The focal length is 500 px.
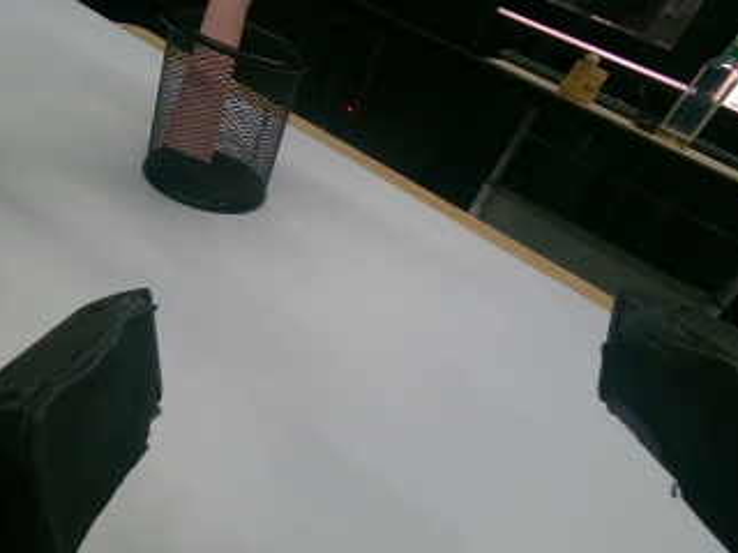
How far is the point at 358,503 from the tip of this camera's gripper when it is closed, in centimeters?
10.5

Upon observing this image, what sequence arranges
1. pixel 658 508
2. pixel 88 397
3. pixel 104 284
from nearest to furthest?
pixel 88 397 → pixel 104 284 → pixel 658 508

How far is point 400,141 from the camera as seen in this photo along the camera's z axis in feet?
5.910

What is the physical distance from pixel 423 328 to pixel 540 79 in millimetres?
1227

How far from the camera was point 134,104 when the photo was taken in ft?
1.305

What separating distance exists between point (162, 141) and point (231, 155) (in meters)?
0.043

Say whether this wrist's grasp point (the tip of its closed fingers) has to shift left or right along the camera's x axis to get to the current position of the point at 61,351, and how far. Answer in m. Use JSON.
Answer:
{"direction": "left", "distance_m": 0.044}

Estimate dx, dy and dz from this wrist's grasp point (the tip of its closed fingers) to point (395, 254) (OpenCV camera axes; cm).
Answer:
(1.7, -2.2, 24.8)

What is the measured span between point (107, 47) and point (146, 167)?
0.885 ft

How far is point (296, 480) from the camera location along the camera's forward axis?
0.182 metres

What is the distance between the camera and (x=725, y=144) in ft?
4.671

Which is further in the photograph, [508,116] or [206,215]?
[508,116]

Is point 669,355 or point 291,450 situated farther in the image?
point 291,450

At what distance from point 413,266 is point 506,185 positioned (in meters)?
1.458

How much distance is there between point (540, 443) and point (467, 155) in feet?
5.102

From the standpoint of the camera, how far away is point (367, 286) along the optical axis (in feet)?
1.017

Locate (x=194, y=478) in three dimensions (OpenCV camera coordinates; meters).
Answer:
(-0.059, 0.069, 0.166)

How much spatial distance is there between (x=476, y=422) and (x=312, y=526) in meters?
0.106

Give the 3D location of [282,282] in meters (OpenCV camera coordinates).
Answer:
(-0.049, 0.003, 0.279)

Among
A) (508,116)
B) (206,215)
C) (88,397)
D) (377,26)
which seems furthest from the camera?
(508,116)

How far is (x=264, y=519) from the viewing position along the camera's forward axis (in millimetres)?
165

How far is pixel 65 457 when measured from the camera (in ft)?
0.193

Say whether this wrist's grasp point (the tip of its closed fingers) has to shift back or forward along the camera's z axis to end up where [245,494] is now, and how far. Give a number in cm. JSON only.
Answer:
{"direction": "forward", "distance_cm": 5.7}

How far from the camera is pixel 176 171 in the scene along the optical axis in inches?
11.68

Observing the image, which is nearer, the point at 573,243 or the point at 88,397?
the point at 88,397

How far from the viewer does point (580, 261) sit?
1705mm

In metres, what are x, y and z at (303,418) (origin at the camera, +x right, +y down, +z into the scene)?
(-0.027, 0.059, 0.206)
